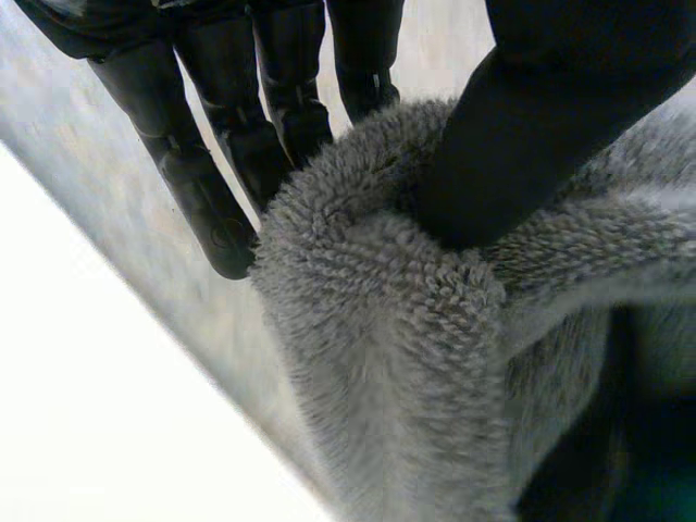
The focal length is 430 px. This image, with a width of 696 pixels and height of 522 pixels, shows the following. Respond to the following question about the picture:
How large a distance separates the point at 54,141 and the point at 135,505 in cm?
40.6

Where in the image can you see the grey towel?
[435, 359]

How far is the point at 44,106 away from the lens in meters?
0.488

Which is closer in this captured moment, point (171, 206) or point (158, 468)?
point (158, 468)

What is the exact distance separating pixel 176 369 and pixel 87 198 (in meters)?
0.232

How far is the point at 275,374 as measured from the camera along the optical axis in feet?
1.663

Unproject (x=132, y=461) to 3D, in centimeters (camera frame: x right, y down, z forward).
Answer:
(-20.1, 18.3, 39.2)

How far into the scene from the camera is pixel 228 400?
1.611ft

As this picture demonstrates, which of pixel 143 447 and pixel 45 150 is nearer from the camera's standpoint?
pixel 143 447

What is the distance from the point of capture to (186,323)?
0.506m

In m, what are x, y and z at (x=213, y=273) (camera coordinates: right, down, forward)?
(-0.159, 0.010, 0.502)

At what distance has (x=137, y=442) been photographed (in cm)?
39.6

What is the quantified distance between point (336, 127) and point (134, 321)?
311 millimetres

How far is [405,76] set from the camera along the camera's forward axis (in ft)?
1.588

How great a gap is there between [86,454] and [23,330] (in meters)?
0.134

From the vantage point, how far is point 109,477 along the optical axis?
1.281 ft

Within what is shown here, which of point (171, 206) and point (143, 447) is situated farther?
point (171, 206)

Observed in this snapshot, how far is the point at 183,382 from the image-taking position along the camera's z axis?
444 millimetres
